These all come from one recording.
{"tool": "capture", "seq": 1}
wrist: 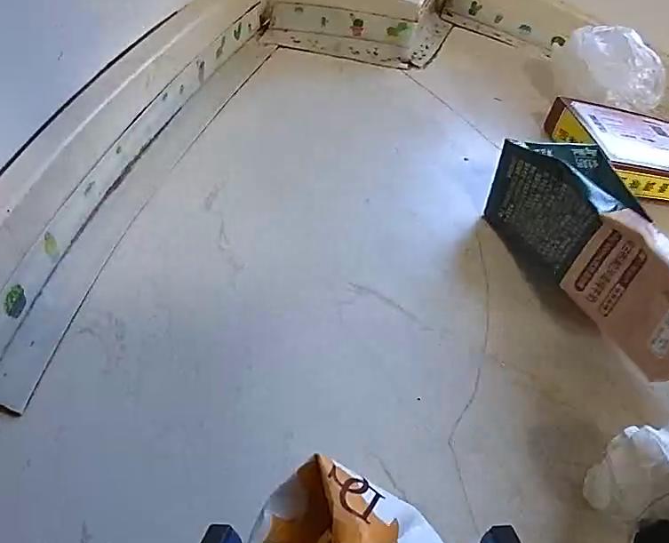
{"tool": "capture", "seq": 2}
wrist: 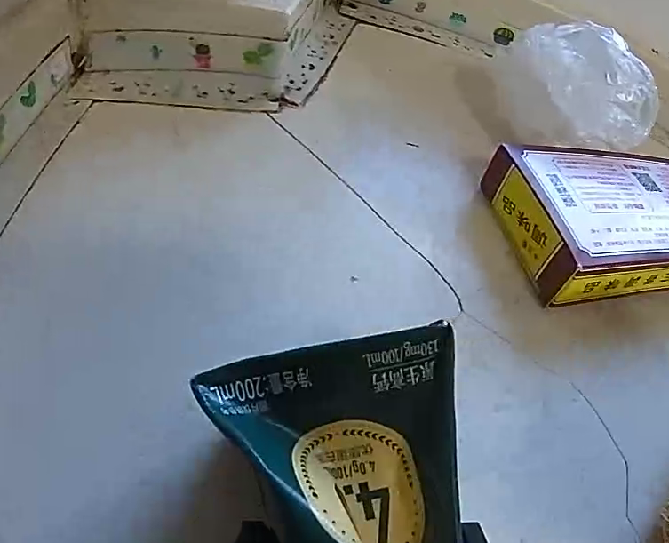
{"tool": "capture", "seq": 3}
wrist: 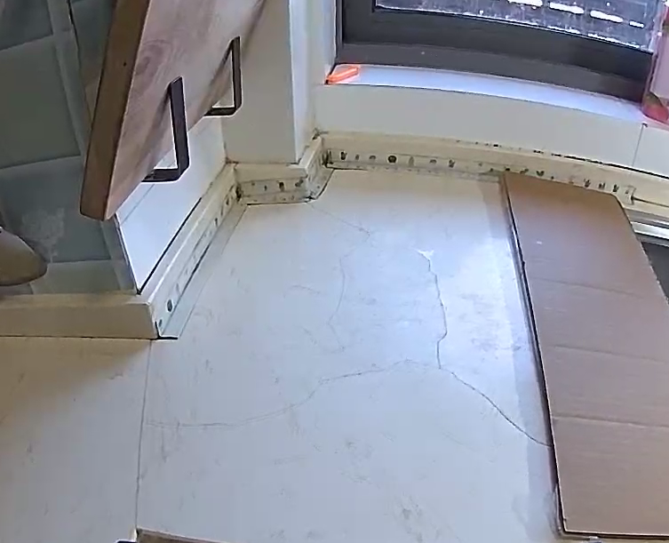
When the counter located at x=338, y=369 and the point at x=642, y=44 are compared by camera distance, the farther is the point at x=642, y=44.
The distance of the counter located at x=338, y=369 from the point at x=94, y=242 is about 23.1 centimeters.
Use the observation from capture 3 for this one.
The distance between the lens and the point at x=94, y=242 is 43.0 centimeters.
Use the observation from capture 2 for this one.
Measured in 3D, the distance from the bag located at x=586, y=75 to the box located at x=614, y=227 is 6.9 centimeters.
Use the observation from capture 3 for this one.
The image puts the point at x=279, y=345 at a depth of 46.3 centimeters.
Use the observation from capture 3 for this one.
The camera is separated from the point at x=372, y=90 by 70.2 centimeters.
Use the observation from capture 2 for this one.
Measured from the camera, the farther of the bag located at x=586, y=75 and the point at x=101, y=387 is the bag located at x=586, y=75.
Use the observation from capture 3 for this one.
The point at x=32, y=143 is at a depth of 37.6 centimeters.
